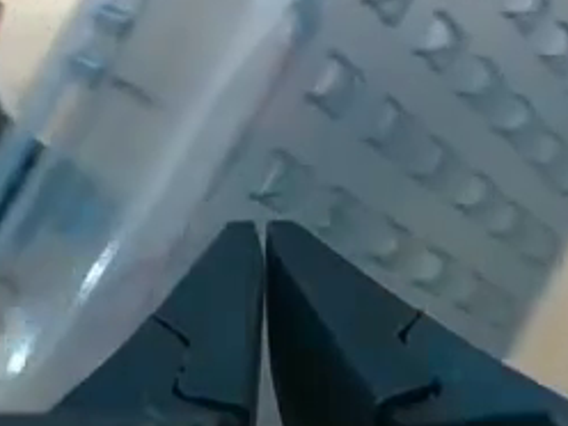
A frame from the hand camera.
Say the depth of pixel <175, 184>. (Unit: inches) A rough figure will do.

5 inches

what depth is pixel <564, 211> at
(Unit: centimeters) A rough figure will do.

21 centimeters

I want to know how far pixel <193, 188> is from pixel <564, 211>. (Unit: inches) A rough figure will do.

5 inches

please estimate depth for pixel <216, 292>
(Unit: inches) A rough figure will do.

3 inches

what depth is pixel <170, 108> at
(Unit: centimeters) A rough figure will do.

12 centimeters

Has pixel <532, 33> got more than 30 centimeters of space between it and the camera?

No

